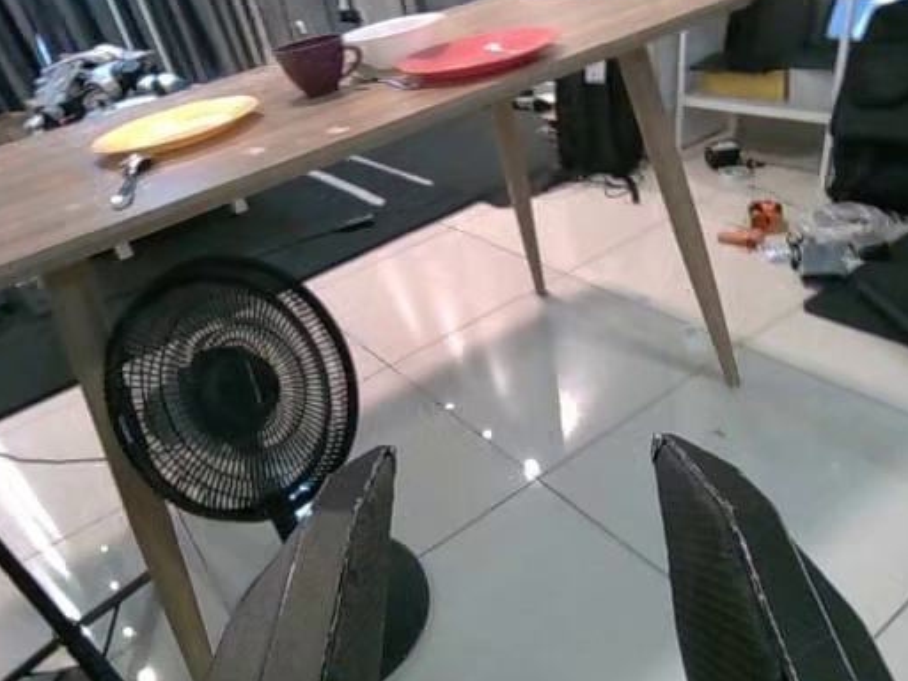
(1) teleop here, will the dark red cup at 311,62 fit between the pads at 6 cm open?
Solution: no
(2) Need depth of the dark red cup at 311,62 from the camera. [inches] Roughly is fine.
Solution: ~35 in
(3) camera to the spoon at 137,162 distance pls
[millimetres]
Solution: ~790 mm
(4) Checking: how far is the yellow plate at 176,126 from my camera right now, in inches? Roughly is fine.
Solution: ~36 in
